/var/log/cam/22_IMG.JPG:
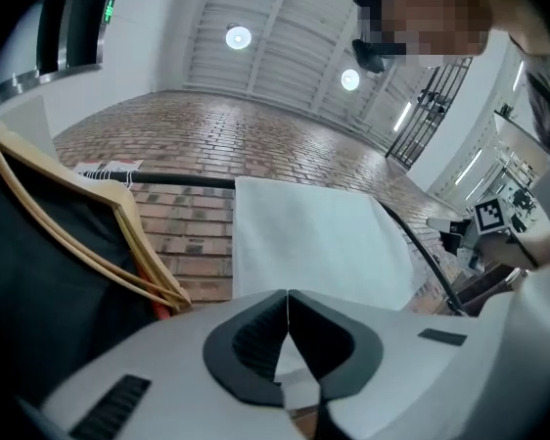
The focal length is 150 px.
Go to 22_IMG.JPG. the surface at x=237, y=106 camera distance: 1.923 m
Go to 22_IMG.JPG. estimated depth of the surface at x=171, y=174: 0.275 m
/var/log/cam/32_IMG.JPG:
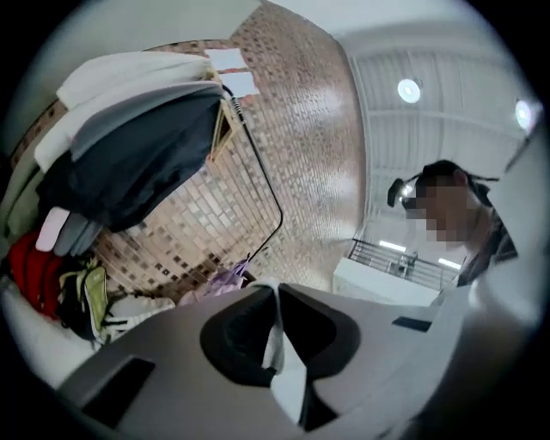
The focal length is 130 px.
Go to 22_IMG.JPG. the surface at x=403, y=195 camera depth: 1.364 m
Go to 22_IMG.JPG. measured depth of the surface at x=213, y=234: 0.437 m
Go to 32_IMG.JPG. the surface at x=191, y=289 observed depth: 0.816 m
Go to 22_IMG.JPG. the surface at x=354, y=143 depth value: 2.648 m
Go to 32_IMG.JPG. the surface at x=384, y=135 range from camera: 2.835 m
